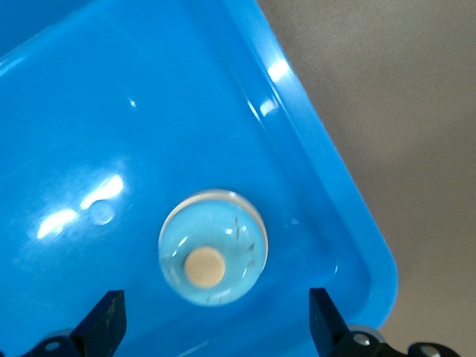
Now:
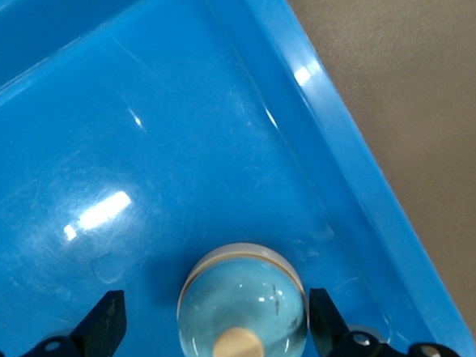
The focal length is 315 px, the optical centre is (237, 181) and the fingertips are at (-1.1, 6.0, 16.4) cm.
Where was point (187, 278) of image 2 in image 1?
[169, 214]
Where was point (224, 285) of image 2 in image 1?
[196, 217]
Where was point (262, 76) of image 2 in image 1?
[241, 67]
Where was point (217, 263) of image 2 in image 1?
[192, 203]
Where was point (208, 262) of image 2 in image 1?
[186, 202]
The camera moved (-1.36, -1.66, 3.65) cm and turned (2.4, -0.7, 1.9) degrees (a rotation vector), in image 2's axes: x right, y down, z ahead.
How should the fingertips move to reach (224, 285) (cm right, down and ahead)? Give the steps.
Match in image 1: (196, 217)
Lens distortion: small
Corrected for the turn = (196, 217) rotated by (-2.4, 0.7, -1.9) degrees = (201, 232)
Disparity in y = 232 − 285 = -53 px
Pixels from centre = 232 − 181 = 51 px
Depth = (focal length × move down − pixels from centre × move ahead) / disparity = (315 × (-1.66) − 51 × 3.65) / (-53) = (-522.9 − 186.15) / (-53) = -709.05 / (-53) = 13.4 cm
Right of the camera = (x − centre x) × depth / focal length = (224 − 237) × 13.4 / 315 = -0.6 cm
Down from the camera = (y − centre y) × depth / focal length = (285 − 181) × 13.4 / 315 = 4.4 cm
From the fingertips = (right, down, depth) − fingertips = (-0.6, 4.4, 13.4) − (-1.1, 6.0, 16.4) = (0.5, -1.6, -3.0) cm
Would the fingertips close on that exact spot? no
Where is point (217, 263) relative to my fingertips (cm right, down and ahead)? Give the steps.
Match in image 1: (192, 203)
Lens distortion: small
Corrected for the turn = (192, 203) rotated by (-2.4, 0.7, -1.9) degrees = (197, 218)
Disparity in y = 218 − 263 = -45 px
Pixels from centre = 218 − 181 = 37 px
Depth = (focal length × move down − pixels from centre × move ahead) / disparity = (315 × (-1.66) − 37 × 3.65) / (-45) = (-522.9 − 135.05) / (-45) = -657.95 / (-45) = 14.6 cm
Right of the camera = (x − centre x) × depth / focal length = (217 − 237) × 14.6 / 315 = -0.9 cm
Down from the camera = (y − centre y) × depth / focal length = (263 − 181) × 14.6 / 315 = 3.8 cm
From the fingertips = (right, down, depth) − fingertips = (-0.9, 3.8, 14.6) − (-1.1, 6.0, 16.4) = (0.2, -2.2, -1.8) cm
Would the fingertips close on that exact spot? no
